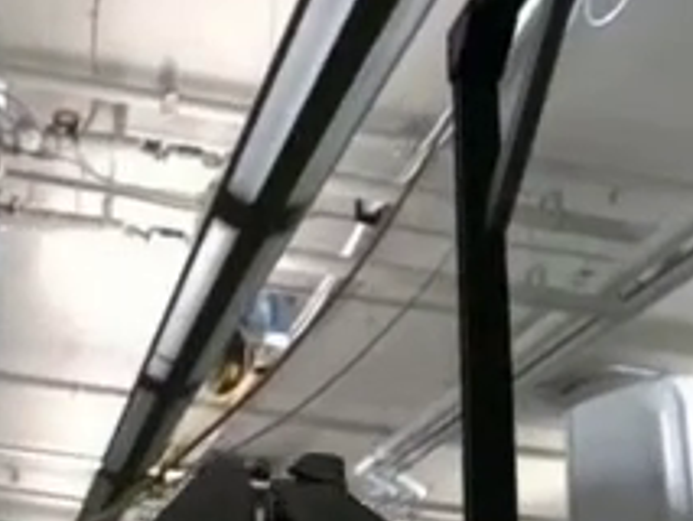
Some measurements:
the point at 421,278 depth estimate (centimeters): 326
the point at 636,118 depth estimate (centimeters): 261
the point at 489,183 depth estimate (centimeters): 90
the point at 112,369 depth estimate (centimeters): 376
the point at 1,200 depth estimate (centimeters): 292
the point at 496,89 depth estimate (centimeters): 98
